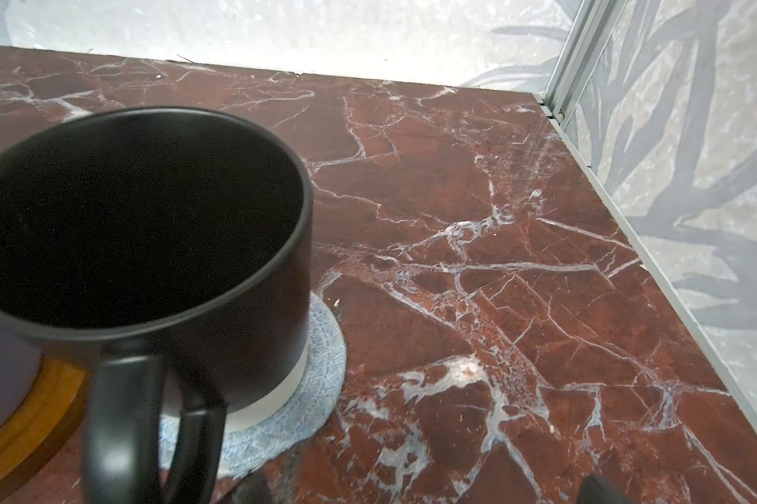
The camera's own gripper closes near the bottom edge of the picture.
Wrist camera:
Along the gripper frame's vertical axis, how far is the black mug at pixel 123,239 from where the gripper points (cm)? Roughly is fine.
Shift 4 cm up.
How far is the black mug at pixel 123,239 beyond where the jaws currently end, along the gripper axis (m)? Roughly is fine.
0.07 m or so.
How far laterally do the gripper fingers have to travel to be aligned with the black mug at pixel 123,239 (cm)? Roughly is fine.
Something like 11 cm to the left.
